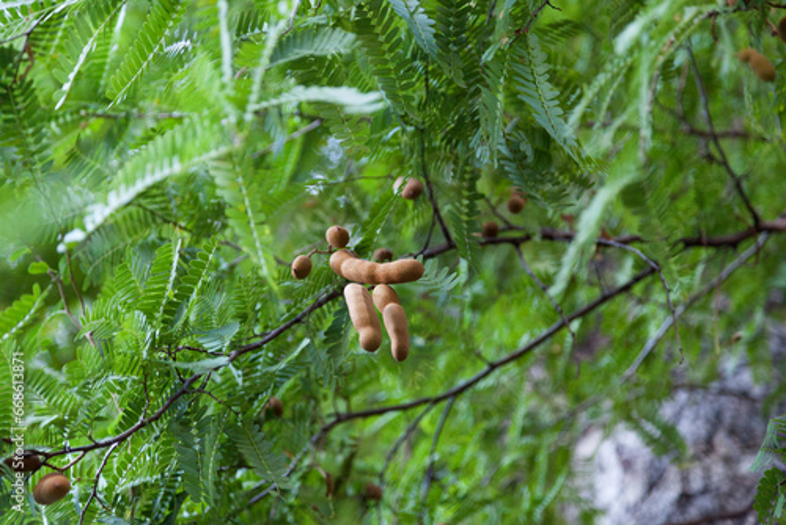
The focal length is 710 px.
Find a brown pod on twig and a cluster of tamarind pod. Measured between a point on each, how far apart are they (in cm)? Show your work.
Brown pod on twig: at (363, 316), depth ≈ 68.0 cm
Cluster of tamarind pod: at (362, 293), depth ≈ 69.8 cm
Difference in the image plane ≈ 2.2 cm
Depth difference = 69.8 - 68.0 = 1.8 cm
Distance = √(difference in the image plane² + depth difference²) = √(2.2² + 1.8²) = 2.8 cm
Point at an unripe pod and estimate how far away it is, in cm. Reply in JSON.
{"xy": [381, 271], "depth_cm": 71.0}
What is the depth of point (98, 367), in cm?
78.2
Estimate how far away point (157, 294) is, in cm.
77.6
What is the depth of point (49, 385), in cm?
84.3
